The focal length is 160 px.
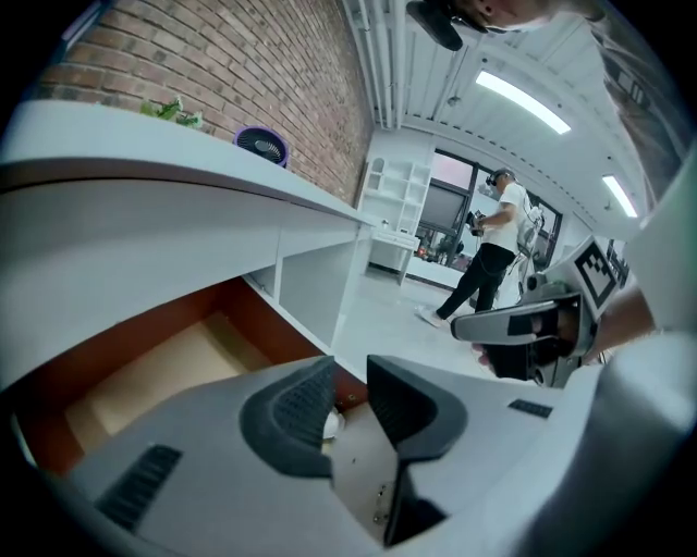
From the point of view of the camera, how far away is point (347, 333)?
109.8 cm

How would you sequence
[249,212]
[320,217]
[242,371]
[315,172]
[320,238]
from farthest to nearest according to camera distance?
1. [315,172]
2. [320,238]
3. [320,217]
4. [242,371]
5. [249,212]

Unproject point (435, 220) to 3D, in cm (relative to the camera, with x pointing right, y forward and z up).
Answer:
(163.3, 274.4, 109.8)

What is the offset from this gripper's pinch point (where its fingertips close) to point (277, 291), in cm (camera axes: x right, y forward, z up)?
(-10.2, 10.1, 3.7)

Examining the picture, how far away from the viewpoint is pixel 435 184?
2520mm

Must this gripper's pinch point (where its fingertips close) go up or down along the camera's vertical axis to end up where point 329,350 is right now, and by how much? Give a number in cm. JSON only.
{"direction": "down", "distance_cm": 4.1}

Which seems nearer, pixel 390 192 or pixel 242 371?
pixel 242 371

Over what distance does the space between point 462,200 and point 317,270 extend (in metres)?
3.226

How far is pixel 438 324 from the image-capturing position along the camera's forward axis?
1.451 metres

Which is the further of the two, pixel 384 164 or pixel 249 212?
pixel 384 164

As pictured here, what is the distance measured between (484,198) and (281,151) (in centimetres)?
367.6

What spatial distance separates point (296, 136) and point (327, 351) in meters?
1.163

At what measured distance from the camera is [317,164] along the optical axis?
1143mm

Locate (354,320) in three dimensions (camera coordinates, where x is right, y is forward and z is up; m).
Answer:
(0.058, 1.265, -0.325)

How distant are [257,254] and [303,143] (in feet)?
3.742

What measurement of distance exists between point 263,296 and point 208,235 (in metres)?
0.117

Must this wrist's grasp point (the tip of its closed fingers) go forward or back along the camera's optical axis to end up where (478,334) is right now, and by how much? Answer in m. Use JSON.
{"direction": "forward", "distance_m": 0.023}

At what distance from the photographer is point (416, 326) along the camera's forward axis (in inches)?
53.42

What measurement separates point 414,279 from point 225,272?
3074mm

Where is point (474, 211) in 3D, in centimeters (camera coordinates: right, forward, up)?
(241.6, 253.6, 128.9)

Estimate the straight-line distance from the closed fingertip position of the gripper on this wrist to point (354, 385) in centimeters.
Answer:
13.9

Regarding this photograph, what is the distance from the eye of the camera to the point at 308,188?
0.105 m

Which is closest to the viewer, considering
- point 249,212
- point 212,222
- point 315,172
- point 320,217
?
point 212,222

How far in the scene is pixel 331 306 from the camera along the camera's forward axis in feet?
2.575

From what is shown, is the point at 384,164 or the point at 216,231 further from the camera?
the point at 384,164

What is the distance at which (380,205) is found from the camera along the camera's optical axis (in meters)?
2.424

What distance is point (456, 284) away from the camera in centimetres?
277.3
